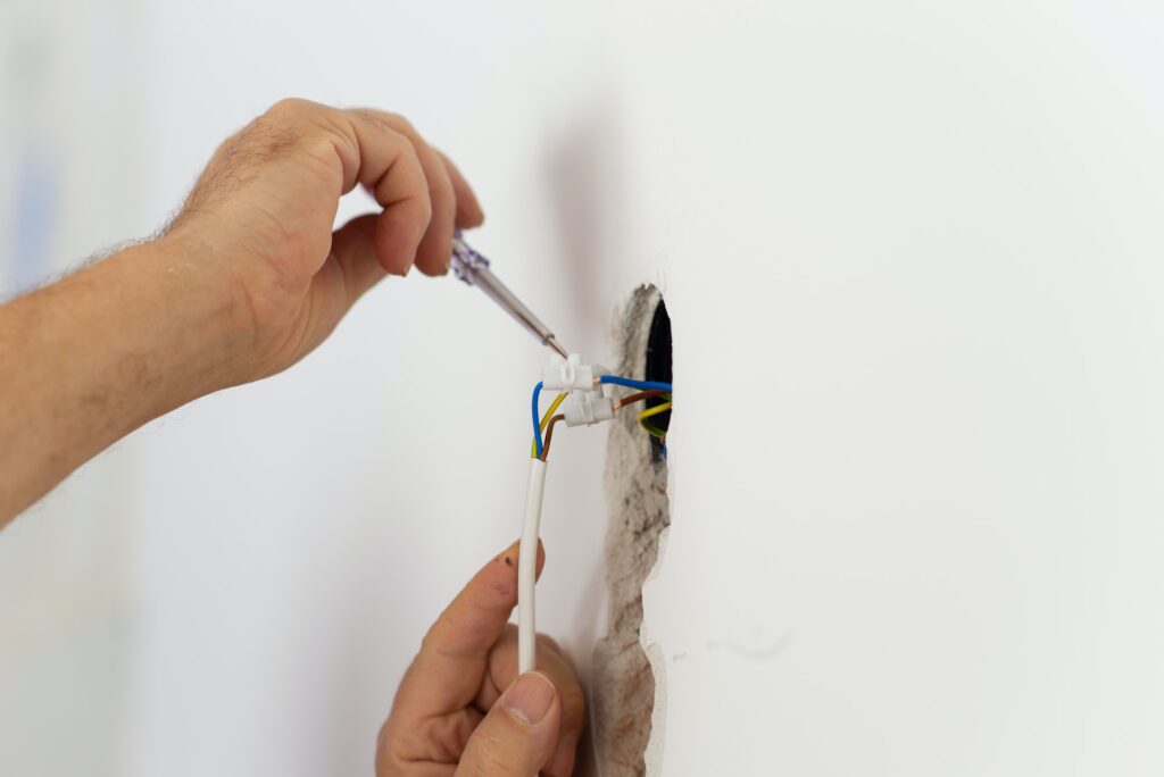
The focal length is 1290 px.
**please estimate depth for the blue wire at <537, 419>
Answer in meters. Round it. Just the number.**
0.45

